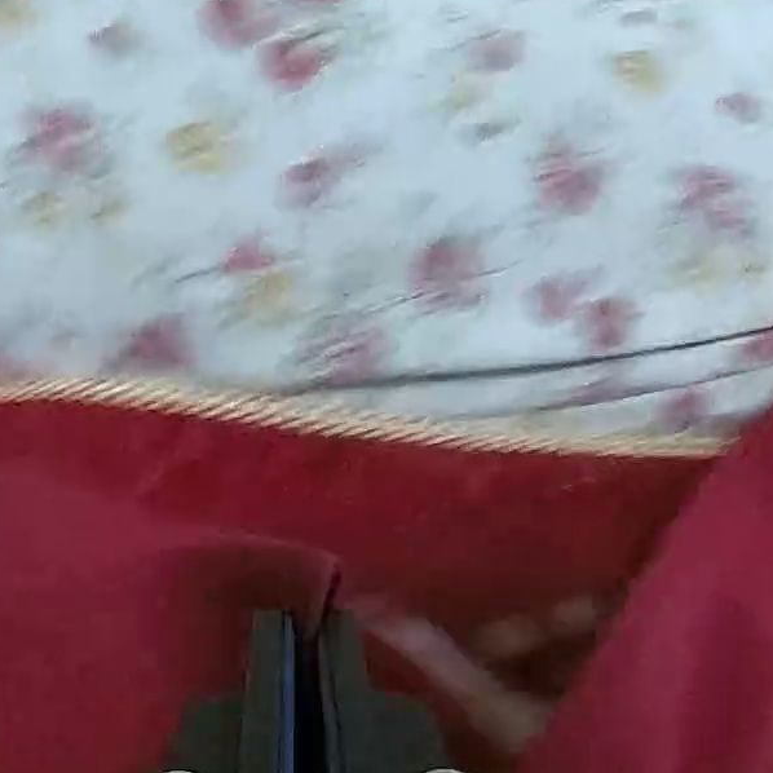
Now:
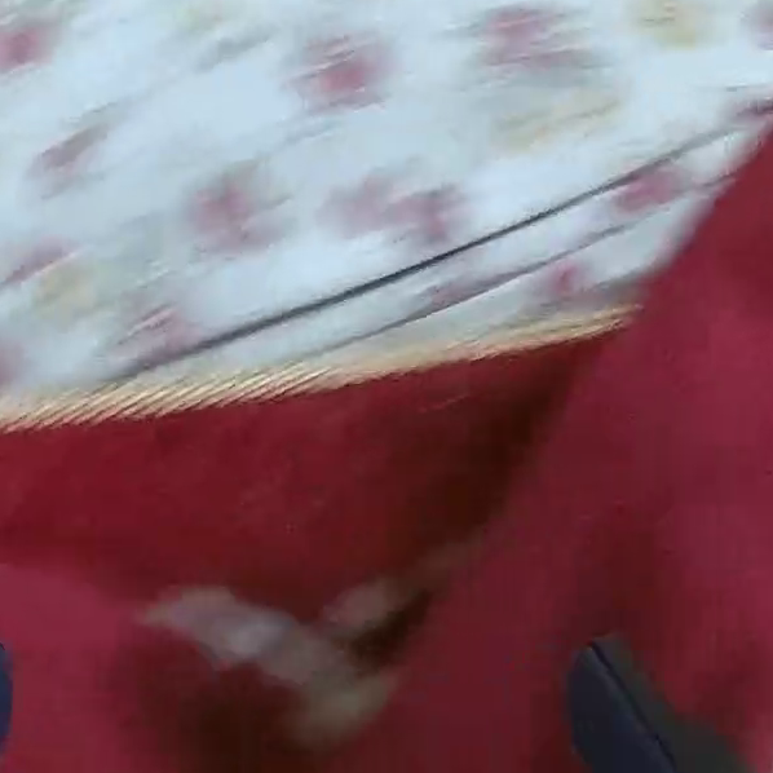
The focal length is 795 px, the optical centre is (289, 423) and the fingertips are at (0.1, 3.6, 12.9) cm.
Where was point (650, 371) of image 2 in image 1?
[754, 492]
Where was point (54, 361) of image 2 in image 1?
[240, 357]
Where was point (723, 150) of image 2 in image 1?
out of view
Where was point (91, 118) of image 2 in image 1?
[341, 150]
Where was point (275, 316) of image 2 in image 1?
[455, 372]
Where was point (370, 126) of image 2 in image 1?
[576, 232]
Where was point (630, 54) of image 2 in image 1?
out of view
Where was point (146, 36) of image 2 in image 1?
[410, 96]
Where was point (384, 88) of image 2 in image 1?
[593, 205]
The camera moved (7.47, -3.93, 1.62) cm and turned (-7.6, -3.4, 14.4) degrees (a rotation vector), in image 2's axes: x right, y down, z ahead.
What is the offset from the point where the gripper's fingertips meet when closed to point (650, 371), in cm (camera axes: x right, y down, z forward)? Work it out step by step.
Match in image 1: (754, 492)
Lens distortion: too large to triangulate
Depth by eye: about 24.6 cm
Right of the camera: about 12.1 cm
Down from the camera: about -1.7 cm
Offset = (right, down, depth) - fingertips = (12.1, -1.7, 24.6) - (0.1, 3.6, 12.9) = (12.0, -5.3, 11.7) cm
Between the fingers? no
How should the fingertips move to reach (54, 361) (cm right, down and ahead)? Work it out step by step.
Match in image 1: (240, 357)
Lens distortion: small
Without the rotation = (240, 357) rotated by (7.6, 3.4, -14.4) degrees = (258, 259)
Parallax in x = 258 - 54 = 204 px
Pixels from centre = 258 - 289 = -31 px
Depth = (focal length * move right - pixels from centre * move ahead) / parallax = (795 * 7.47 - (-31) * 1.62) / 204 = (5938.65 - (-50.22)) / 204 = 5988.87 / 204 = 29.4 cm
Right of the camera: about -9.0 cm
Down from the camera: about -2.4 cm
Offset = (right, down, depth) - fingertips = (-9.0, -2.4, 29.4) - (0.1, 3.6, 12.9) = (-9.1, -6.0, 16.5) cm
Between the fingers? no
